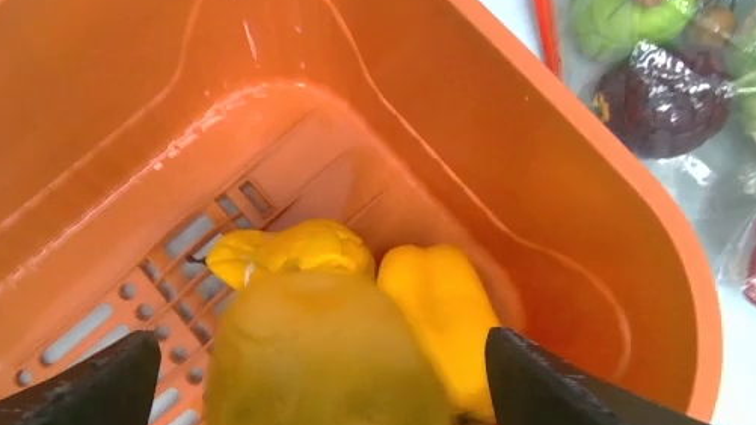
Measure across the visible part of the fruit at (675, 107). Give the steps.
Actual span ≈ 6.6 cm
Edges: (630, 55), (704, 141)
Span in pixels = √((704 − 630)² + (141 − 55)²) = 113 px
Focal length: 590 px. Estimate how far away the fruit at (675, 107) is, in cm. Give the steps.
Depth = focal length × actual span / span in pixels = 590 × 6.6 / 113 = 34.5 cm
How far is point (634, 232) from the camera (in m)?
0.198
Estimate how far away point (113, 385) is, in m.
0.119
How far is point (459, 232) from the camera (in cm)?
32.5
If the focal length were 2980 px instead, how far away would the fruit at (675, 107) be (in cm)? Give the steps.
Depth = focal length × actual span / span in pixels = 2980 × 6.6 / 113 = 174.1 cm
